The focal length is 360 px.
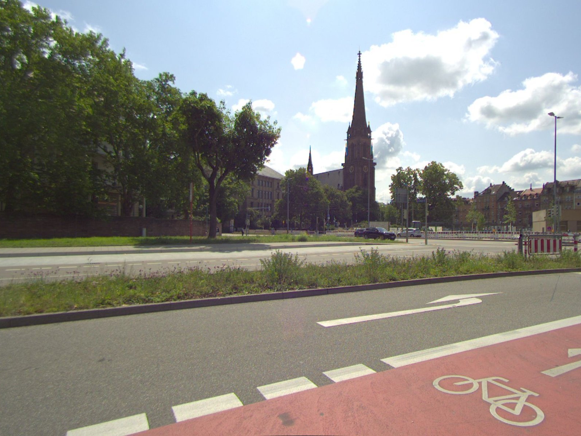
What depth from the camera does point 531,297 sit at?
6.81 m

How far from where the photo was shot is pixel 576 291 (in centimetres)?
745

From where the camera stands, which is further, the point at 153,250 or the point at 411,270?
the point at 153,250

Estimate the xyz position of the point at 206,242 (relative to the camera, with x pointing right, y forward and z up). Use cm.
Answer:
(-490, 2105, -137)

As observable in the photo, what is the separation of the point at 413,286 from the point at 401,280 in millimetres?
340

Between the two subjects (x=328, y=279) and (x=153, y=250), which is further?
(x=153, y=250)

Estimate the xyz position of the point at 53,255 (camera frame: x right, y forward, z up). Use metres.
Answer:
(-9.79, 15.21, -1.51)

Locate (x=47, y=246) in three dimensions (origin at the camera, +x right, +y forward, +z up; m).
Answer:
(-11.68, 17.71, -1.29)

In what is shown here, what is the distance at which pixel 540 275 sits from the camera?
9.59 meters

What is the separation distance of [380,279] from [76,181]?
31493mm

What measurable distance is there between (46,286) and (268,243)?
1523 centimetres

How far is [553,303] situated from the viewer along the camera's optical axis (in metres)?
6.48

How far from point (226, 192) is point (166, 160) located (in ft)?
107

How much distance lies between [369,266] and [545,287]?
13.1 feet

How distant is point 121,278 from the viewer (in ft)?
22.3

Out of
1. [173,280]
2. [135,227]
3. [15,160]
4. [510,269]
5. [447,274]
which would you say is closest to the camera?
[173,280]

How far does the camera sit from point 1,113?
27.1 metres

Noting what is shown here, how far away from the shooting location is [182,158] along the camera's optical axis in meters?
39.5

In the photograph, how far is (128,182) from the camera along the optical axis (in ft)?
118

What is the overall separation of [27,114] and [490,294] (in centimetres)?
3077

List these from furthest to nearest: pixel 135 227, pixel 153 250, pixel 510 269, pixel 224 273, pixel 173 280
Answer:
pixel 135 227
pixel 153 250
pixel 510 269
pixel 224 273
pixel 173 280

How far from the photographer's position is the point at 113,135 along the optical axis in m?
44.5

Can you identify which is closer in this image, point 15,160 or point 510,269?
point 510,269
